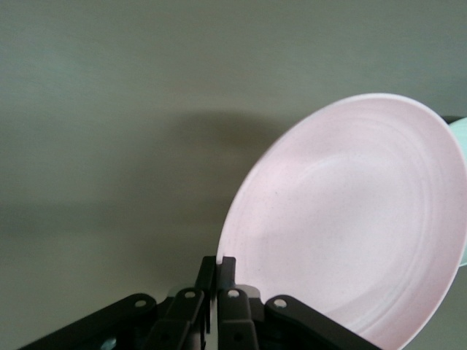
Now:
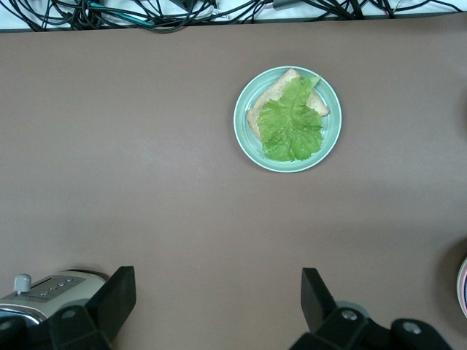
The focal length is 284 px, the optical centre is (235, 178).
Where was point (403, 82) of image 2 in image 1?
out of view
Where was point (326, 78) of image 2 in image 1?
out of view
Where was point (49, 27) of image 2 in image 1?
out of view
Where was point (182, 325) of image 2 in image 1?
out of view
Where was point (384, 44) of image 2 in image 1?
out of view
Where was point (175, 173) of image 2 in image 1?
out of view
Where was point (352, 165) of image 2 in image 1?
out of view
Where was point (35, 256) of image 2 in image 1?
out of view
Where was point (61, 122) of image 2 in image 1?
out of view
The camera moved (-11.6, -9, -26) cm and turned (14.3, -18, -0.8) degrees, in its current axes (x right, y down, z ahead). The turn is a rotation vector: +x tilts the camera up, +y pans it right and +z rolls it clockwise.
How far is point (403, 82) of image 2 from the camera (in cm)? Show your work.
In image 1: out of view, so can't triangulate
Estimated depth ≈ 52.6 cm
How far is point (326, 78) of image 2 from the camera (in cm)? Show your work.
In image 1: out of view, so can't triangulate
Estimated depth ≈ 54.3 cm
